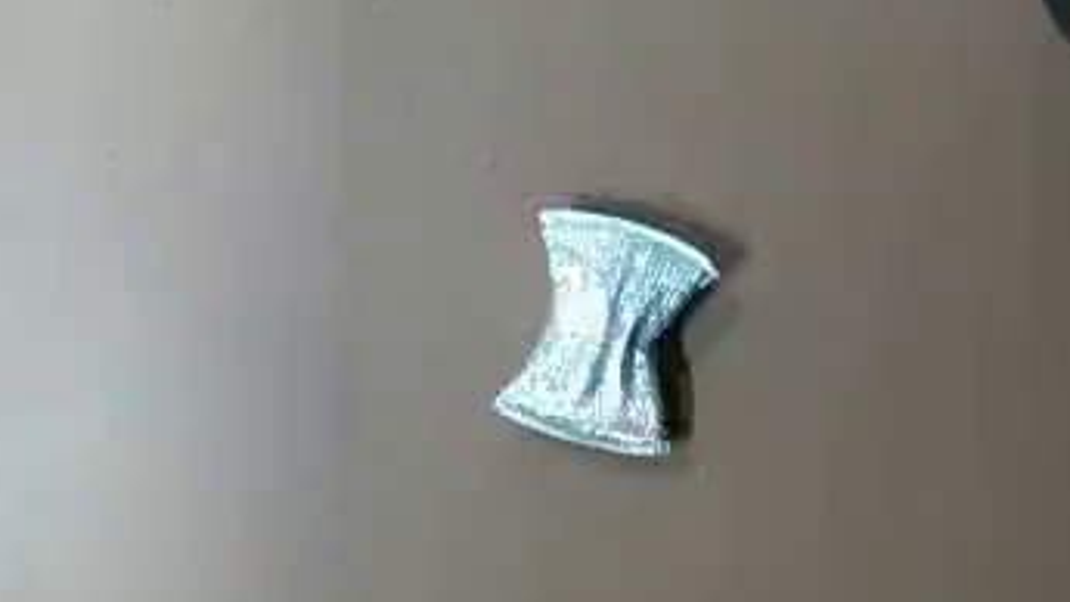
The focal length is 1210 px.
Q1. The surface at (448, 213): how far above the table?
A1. approximately 0.0 centimetres

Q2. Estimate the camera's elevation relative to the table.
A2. approximately 62.8 centimetres

